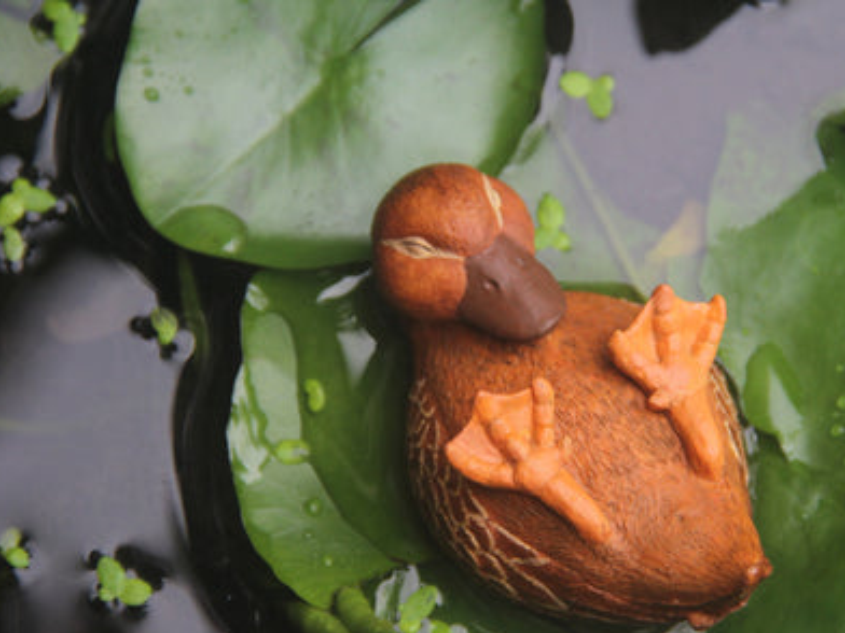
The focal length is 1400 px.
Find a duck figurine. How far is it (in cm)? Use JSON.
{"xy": [563, 418], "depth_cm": 30.9}
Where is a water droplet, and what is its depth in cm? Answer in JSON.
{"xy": [208, 229], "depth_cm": 34.3}
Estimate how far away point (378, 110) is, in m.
0.35
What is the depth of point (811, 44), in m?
0.38
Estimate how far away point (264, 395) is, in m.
0.34
